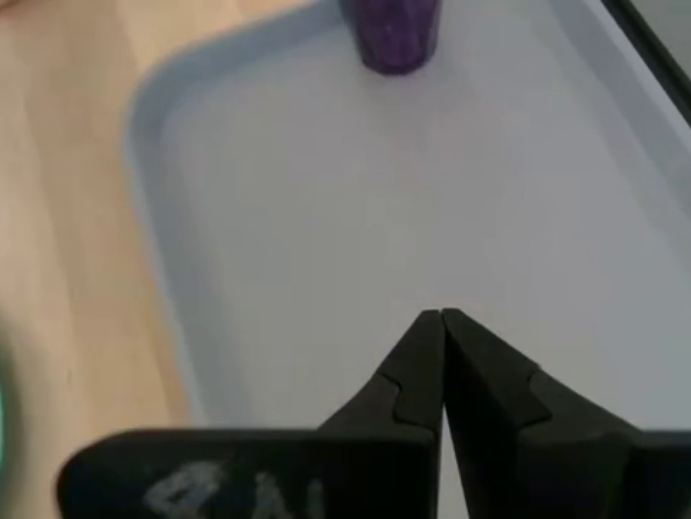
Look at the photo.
Looking at this photo, what's the depth of the surface at (25, 107) (centimeters)? Round it. 40 cm
Relative to the camera, is the surface at (380, 234) nearer than the surface at (482, 359)? no
Give me the depth of the surface at (488, 186). Give it in centimeters. Round it. 31 cm
Distance from the surface at (176, 326) to the surface at (482, 359) (centimeters)? Round it. 26 cm
I'd like to know which is nearer the camera: the surface at (176, 326) or the surface at (639, 408). the surface at (639, 408)
